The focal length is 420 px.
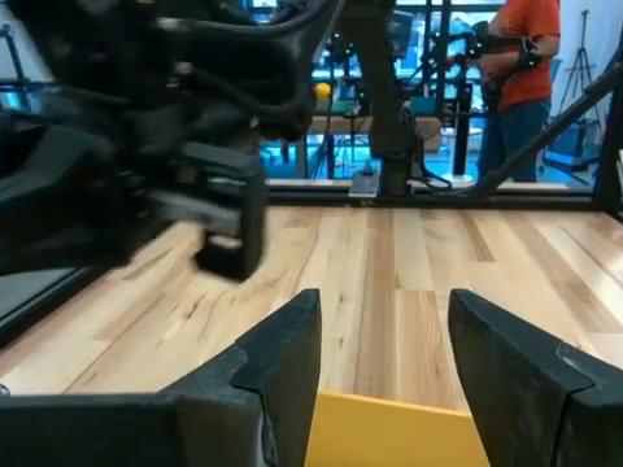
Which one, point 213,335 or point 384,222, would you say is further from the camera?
point 384,222

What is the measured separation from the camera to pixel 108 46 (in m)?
0.18

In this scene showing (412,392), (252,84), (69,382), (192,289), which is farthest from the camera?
(192,289)

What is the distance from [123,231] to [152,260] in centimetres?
41.9

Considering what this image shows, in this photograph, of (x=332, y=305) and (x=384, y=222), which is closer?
(x=332, y=305)

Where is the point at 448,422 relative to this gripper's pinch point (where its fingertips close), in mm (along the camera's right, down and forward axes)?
(47, 71, 88)

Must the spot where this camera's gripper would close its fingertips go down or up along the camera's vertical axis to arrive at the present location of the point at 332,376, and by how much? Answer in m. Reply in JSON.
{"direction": "down", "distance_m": 0.098}

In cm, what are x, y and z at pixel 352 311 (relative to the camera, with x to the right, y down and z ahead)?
(4.3, 8.2, 43.8)

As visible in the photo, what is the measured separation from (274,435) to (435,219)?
64.9 centimetres

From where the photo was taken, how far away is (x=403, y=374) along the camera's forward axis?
1.126ft

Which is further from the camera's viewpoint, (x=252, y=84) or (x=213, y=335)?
(x=213, y=335)

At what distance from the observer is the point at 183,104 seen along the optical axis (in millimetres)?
215

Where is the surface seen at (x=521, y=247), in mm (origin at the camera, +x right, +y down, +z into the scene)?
(293, 19, 563)

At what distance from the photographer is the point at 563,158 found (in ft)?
13.20

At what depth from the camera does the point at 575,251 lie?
0.55 metres

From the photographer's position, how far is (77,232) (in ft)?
0.59

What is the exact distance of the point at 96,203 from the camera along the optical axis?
179mm

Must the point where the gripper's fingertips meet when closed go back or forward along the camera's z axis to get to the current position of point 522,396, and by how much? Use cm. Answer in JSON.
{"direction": "back", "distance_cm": 4.1}

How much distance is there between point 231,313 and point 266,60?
0.27 m

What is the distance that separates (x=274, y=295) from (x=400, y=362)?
0.573 ft

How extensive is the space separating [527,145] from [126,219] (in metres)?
0.69

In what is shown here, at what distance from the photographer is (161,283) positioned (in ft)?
1.69

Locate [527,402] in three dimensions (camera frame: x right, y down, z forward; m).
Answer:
(0.035, 0.028, 0.065)

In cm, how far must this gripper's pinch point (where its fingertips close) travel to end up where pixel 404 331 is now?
30.9

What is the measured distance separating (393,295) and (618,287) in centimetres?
25.9

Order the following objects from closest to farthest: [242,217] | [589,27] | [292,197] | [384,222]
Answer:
[242,217] → [384,222] → [292,197] → [589,27]

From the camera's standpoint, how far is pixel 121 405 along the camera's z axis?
0.04m
